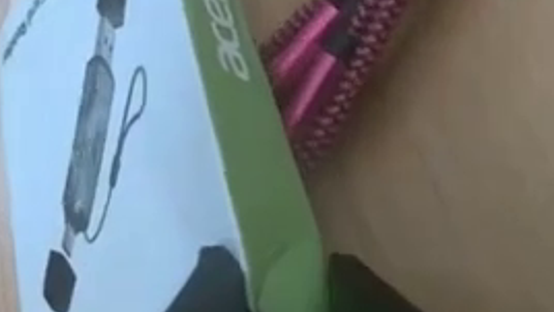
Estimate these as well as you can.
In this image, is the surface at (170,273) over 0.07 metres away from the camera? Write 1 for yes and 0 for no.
1

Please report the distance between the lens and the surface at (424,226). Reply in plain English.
About 0.120 metres from the camera.

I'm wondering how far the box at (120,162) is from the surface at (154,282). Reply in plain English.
My estimate is 0.027 metres.

